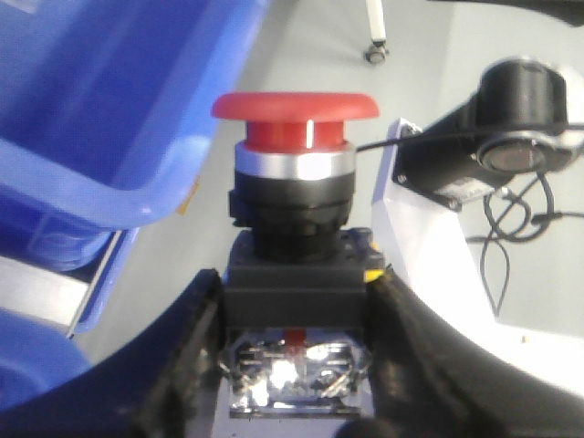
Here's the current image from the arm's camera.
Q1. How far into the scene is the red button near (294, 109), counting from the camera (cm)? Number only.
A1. 9.1

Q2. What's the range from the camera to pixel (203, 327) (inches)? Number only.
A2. 3.4

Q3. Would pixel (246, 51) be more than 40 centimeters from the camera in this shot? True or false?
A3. False.

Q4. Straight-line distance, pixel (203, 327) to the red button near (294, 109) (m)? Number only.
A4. 0.047

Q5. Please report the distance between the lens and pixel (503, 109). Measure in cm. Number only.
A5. 38.4

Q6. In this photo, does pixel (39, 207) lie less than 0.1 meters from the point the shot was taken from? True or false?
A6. False.

